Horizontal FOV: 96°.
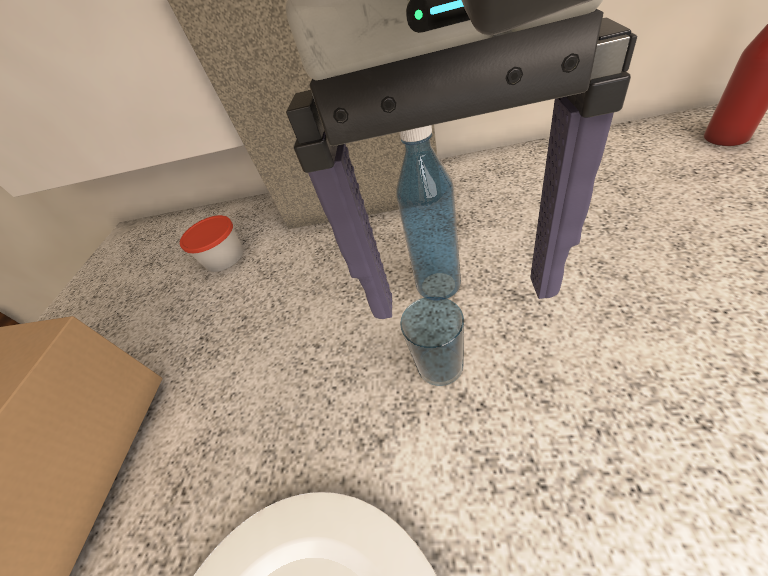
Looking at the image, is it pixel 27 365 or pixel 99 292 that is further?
pixel 99 292

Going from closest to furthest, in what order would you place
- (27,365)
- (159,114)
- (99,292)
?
(27,365), (159,114), (99,292)

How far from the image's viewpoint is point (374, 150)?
612 millimetres

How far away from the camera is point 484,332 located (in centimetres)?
47.3

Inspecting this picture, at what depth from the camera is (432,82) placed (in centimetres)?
10.1

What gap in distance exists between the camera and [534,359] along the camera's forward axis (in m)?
0.432

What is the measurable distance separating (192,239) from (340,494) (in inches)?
21.33

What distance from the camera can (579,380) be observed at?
0.403 metres

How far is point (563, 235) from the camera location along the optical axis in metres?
0.155

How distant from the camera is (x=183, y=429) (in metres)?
0.473

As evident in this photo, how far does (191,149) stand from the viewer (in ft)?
2.077

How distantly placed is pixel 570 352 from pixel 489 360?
9.8 cm

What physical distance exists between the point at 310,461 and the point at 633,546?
323 millimetres

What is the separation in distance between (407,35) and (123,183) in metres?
1.019

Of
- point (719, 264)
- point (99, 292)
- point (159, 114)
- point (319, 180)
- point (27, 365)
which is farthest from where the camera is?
point (99, 292)

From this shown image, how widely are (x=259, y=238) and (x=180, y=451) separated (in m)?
0.432

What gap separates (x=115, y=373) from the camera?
1.490 feet

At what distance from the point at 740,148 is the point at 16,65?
119.9cm

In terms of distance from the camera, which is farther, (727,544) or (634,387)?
(634,387)

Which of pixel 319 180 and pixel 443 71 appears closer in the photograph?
pixel 443 71

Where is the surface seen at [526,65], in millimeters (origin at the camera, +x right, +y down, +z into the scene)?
(40, -63, 98)

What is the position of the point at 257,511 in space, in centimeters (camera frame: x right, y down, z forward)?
(-14.1, 24.8, 38.4)

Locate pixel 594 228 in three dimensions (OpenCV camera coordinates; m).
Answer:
(0.338, -0.096, 0.556)
